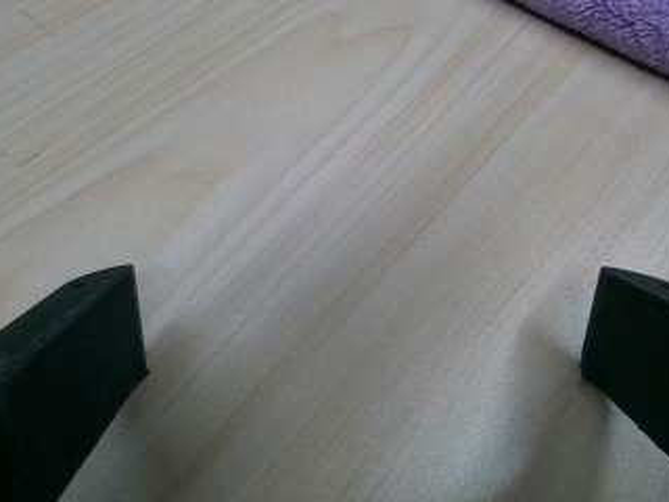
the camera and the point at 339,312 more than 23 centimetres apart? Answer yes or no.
no
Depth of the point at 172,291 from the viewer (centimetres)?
10.4
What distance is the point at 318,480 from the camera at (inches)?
3.5
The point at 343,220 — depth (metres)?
0.114
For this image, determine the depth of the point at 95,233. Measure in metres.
0.111
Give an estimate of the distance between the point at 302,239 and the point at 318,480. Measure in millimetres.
53
